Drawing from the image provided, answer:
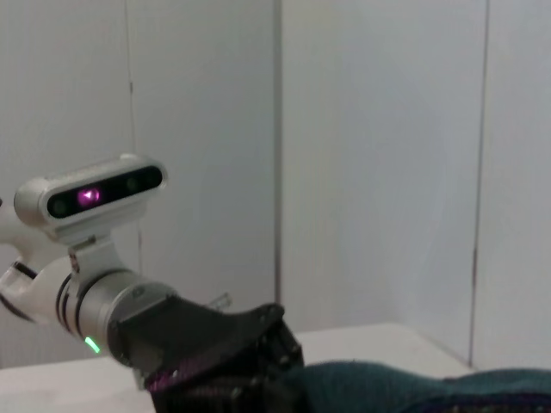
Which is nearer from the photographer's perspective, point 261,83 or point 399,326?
point 399,326

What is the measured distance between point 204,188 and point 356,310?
47.2 centimetres

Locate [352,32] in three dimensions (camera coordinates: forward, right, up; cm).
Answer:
(79.3, 10.7, 26.6)

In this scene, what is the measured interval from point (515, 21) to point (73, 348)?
111.3 cm

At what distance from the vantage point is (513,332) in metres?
0.522

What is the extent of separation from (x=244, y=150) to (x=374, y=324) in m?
0.529

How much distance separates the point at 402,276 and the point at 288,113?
1.592 feet

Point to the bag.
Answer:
[413,391]

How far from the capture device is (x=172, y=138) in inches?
44.01

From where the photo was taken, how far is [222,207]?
1.168 meters

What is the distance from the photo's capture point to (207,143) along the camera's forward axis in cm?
113.3

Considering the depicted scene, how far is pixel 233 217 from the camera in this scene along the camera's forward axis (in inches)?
46.31

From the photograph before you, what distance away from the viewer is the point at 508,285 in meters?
0.524

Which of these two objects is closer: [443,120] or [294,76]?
[443,120]

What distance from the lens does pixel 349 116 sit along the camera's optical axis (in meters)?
0.821

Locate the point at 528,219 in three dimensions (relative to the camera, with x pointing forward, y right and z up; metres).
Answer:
(0.495, 0.232, -0.011)

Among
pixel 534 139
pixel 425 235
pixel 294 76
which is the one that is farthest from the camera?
pixel 294 76

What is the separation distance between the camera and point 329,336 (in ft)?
2.424
